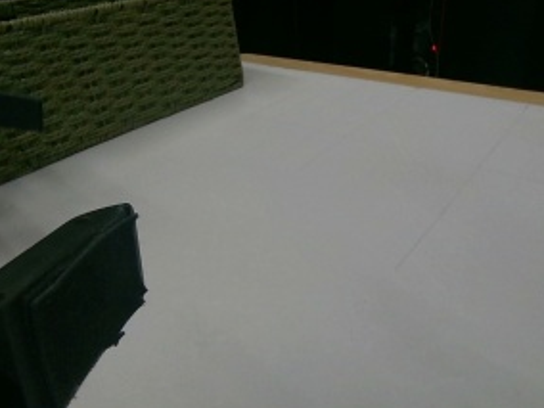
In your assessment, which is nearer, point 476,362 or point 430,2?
point 476,362

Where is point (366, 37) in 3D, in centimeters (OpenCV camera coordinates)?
(35.2, -61.6, 151.1)

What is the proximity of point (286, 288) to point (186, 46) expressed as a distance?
0.335 meters

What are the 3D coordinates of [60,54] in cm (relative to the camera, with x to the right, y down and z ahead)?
(-18.3, -13.0, 37.9)

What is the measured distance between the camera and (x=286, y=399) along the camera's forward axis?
0.173 metres

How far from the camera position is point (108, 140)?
1.414 ft

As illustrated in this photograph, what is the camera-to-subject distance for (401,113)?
41.0 cm

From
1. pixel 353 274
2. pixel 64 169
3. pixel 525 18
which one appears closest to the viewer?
pixel 353 274

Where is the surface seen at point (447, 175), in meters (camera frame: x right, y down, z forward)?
(0.133, -0.022, 0.304)

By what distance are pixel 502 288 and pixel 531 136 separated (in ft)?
0.643

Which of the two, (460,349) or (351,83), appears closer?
(460,349)

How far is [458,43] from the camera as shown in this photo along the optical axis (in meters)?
1.734

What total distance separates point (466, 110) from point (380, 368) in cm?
31.2

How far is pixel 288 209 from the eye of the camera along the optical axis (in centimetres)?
29.1

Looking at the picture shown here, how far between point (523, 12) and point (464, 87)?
4.149 feet

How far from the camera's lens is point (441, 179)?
300mm

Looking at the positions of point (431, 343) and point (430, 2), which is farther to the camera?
point (430, 2)

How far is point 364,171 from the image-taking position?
1.056 ft

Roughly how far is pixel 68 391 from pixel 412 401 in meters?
0.140

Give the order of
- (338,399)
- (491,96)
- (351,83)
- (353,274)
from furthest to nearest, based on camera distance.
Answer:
(351,83) > (491,96) > (353,274) > (338,399)

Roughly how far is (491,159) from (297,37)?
52.41 inches

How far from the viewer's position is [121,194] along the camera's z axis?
336 mm

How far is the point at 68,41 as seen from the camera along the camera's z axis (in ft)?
1.247
